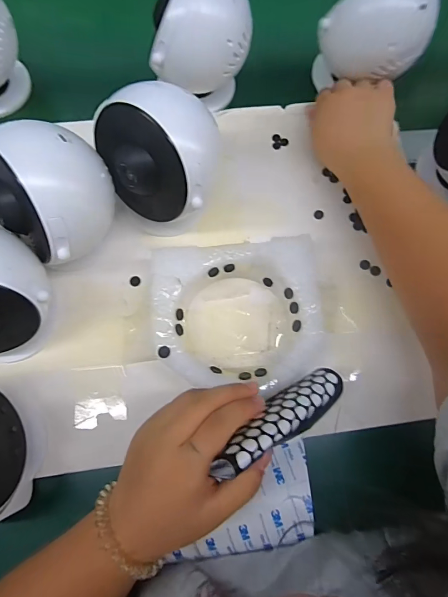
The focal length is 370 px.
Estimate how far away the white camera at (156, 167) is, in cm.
32.1
